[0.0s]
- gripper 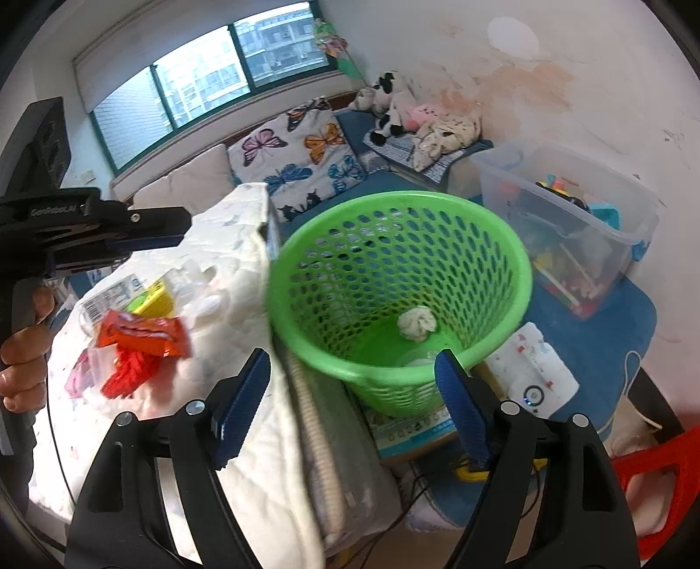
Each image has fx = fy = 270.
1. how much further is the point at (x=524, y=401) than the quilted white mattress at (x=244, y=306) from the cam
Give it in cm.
About 9.4 centimetres further away.
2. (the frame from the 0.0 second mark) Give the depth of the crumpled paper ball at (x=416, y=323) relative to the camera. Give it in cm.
About 43.6 centimetres from the camera.
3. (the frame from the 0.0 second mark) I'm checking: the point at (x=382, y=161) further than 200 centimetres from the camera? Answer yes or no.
no
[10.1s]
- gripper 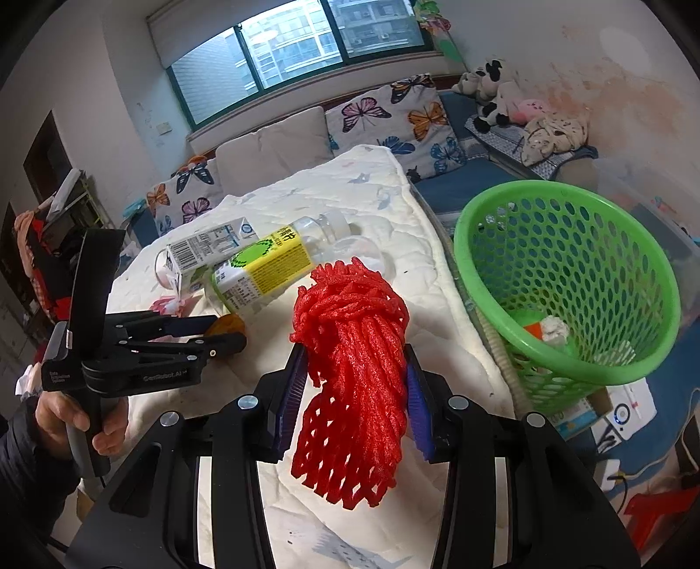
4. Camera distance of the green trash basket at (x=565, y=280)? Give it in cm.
Maybe 31.6 centimetres.
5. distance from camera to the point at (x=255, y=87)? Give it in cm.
Roughly 159.3 centimetres from the viewpoint.
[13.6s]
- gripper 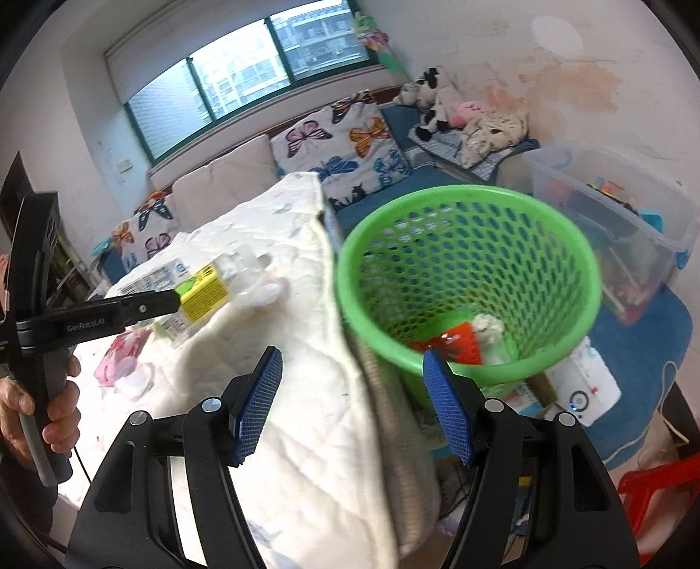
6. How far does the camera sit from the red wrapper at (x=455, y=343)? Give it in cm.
38.8 centimetres.
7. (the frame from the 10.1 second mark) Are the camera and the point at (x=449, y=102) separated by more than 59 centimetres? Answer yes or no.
yes
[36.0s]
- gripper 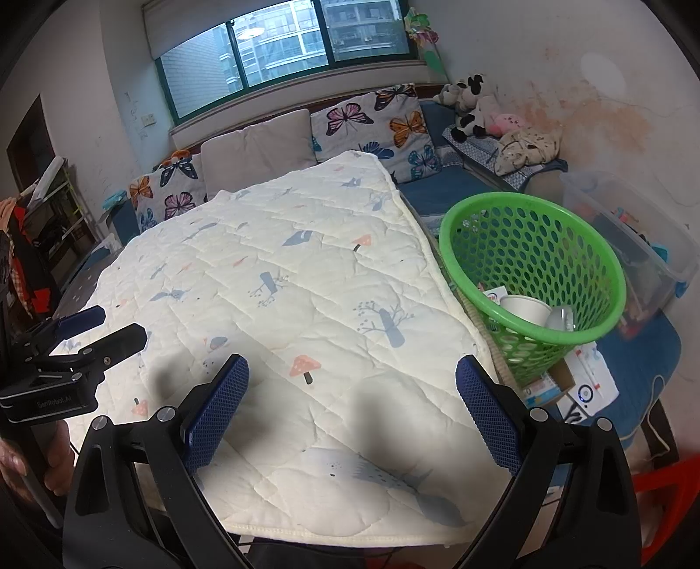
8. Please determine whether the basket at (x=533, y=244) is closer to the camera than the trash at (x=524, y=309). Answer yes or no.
no
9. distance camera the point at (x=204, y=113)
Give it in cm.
Depth: 152.8 centimetres.
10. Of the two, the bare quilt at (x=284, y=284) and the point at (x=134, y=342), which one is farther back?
The bare quilt at (x=284, y=284) is further.
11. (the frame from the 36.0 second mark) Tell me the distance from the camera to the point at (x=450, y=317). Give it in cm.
Somewhere near 22.9 centimetres.
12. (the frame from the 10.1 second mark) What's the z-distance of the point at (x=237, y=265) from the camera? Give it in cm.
It's about 24.8 centimetres away.
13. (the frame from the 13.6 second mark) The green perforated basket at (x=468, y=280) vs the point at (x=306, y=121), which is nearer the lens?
The green perforated basket at (x=468, y=280) sits closer.
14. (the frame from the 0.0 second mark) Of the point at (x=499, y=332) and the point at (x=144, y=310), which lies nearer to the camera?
The nearer one is the point at (x=499, y=332).
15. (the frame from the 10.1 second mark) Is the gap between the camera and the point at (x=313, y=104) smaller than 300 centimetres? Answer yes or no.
yes
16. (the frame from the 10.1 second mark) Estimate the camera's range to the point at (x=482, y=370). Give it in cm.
Close to 14.8 centimetres.
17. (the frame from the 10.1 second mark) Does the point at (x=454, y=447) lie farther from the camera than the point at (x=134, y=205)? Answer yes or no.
no
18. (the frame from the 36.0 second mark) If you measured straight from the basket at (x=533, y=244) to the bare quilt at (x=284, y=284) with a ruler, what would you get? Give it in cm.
Straight line: 39.7 centimetres.
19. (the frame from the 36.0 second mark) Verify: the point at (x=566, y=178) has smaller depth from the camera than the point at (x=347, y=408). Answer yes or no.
no
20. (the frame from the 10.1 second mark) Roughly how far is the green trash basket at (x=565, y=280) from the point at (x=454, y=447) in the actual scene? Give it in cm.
I get 39.3 centimetres.
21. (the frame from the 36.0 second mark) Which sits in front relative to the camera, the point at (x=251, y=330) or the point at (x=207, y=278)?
The point at (x=251, y=330) is closer.
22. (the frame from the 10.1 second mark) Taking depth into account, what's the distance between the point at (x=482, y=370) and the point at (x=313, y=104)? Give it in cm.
Close to 198.8 centimetres.
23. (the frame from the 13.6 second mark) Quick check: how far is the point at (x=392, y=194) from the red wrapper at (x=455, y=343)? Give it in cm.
They're about 87.0 centimetres apart.
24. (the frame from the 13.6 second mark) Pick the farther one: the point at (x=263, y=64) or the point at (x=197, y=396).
The more distant is the point at (x=263, y=64).
